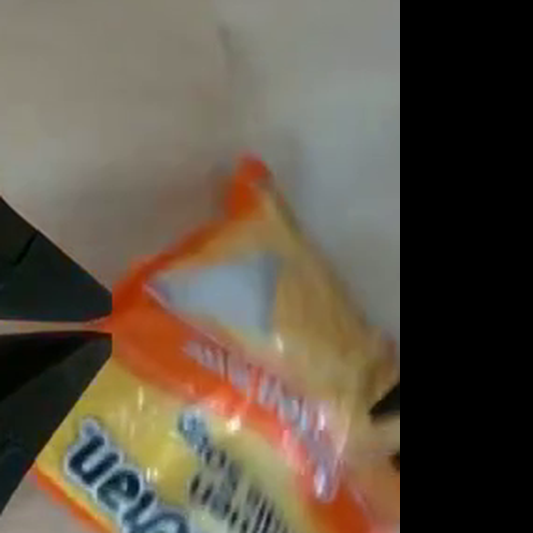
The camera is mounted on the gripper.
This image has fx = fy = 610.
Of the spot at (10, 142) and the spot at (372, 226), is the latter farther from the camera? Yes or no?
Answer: yes
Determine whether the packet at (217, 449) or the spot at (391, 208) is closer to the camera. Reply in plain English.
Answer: The packet at (217, 449) is the nearer one.
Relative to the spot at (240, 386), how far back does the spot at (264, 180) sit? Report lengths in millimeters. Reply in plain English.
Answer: 41 mm, approximately.
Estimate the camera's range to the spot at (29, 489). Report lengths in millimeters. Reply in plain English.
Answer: I'd estimate 169 mm.
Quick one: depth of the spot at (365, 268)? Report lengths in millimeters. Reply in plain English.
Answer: That's 221 mm.
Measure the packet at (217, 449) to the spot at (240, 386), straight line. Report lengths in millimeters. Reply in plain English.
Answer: Looks like 17 mm.
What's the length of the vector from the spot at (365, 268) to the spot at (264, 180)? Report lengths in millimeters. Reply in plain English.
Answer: Roughly 52 mm.
